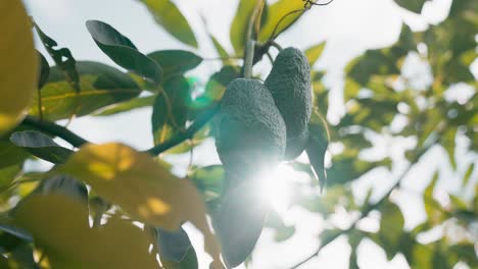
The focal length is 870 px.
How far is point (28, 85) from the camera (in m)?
0.46
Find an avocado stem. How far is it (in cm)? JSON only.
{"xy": [249, 58], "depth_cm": 85.7}
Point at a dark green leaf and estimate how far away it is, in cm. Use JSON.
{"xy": [90, 95], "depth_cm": 96.9}
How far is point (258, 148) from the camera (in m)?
0.73
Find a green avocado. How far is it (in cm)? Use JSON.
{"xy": [292, 97], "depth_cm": 79.8}
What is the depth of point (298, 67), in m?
0.82
